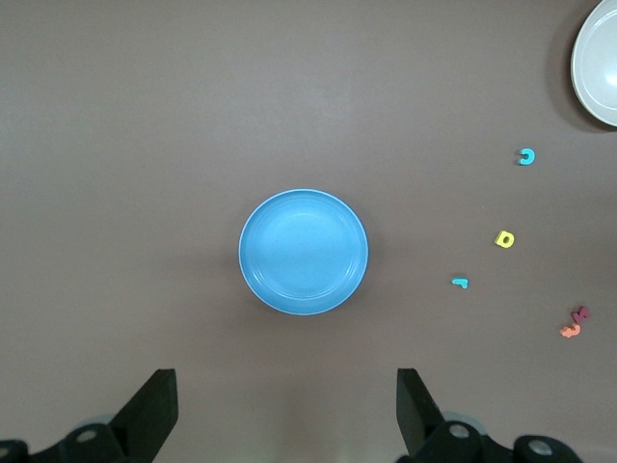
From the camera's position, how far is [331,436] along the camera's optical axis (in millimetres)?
655

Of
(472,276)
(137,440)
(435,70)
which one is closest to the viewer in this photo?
(137,440)

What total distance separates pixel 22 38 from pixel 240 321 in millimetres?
520

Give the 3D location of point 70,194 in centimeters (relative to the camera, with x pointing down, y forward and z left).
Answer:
(-6.3, 56.8, 36.9)

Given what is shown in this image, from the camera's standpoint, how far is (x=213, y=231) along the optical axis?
1.918 ft

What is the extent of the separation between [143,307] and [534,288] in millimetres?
645

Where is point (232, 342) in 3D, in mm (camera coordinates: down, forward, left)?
(178, 618, 130)

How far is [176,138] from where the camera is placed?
558mm

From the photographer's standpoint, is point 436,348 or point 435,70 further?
point 436,348

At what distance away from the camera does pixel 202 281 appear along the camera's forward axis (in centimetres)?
59.8

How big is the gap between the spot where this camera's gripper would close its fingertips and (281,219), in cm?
42.6

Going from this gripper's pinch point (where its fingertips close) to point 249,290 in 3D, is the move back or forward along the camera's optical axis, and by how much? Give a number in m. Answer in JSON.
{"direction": "forward", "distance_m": 0.439}

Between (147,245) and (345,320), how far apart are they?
340 mm

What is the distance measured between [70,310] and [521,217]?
74.1 cm

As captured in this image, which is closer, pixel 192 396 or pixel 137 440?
pixel 137 440

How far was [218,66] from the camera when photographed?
0.541m

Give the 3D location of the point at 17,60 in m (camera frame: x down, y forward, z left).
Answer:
(-0.251, 0.532, 0.420)

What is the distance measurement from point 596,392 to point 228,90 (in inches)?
31.57

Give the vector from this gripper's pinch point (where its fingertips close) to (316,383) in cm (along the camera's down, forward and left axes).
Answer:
(19.0, 47.2, -1.9)

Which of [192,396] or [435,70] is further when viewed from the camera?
[192,396]

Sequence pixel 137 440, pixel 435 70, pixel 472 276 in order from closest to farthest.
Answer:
pixel 137 440
pixel 435 70
pixel 472 276

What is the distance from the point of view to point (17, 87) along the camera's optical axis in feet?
1.766

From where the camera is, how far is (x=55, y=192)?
56.7 centimetres

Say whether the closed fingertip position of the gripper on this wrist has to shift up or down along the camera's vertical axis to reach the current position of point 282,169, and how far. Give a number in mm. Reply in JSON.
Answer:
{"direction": "up", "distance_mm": 164}

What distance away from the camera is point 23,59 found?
20.93 inches

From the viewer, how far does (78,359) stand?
616 mm

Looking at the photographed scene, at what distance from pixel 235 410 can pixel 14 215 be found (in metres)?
0.471
